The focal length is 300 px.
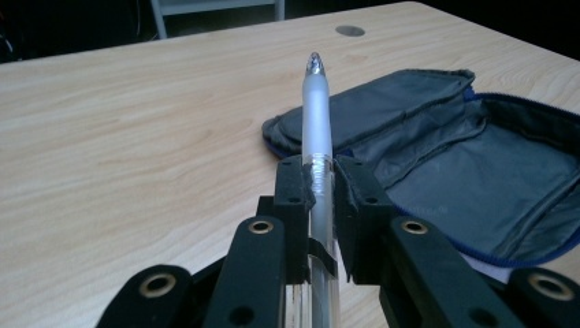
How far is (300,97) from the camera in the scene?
339 millimetres

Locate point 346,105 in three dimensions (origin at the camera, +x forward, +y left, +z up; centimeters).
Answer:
(29.8, -5.7, 5.9)

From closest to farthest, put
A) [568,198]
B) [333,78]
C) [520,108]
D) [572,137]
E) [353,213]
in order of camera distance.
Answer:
[353,213], [568,198], [572,137], [520,108], [333,78]

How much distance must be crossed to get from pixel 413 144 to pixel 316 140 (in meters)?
0.179

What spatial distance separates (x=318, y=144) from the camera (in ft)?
0.375

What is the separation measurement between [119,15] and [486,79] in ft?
5.376

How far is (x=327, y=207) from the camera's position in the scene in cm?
9.5

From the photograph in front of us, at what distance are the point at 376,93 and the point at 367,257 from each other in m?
0.264

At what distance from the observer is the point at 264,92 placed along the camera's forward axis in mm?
344

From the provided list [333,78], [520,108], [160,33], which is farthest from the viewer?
[160,33]

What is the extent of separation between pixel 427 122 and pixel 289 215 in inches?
9.30

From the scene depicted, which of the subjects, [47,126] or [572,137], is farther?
[47,126]

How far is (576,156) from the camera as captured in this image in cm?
25.7

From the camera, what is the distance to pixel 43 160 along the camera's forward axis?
0.813ft

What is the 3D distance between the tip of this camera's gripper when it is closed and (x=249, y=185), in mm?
135

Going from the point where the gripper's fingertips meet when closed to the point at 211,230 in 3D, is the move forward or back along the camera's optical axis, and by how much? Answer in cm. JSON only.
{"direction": "forward", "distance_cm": 9.6}

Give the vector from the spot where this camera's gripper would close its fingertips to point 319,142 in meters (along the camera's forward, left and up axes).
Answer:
(0.001, -0.002, 0.016)

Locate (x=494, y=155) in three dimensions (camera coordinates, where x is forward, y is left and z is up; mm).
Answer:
(270, -187, 8)

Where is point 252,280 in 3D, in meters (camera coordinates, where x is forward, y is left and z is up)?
(0.055, 0.007, -0.022)

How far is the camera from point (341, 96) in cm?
31.7

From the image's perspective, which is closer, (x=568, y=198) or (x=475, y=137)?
(x=568, y=198)

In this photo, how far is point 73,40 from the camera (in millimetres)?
1328

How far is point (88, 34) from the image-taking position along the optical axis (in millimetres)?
1370

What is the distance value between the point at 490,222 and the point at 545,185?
0.069 m

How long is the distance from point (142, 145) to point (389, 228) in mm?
253

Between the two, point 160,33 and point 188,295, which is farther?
point 160,33

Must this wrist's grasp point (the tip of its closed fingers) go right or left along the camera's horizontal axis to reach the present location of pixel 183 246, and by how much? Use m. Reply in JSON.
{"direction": "left", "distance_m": 0.081}
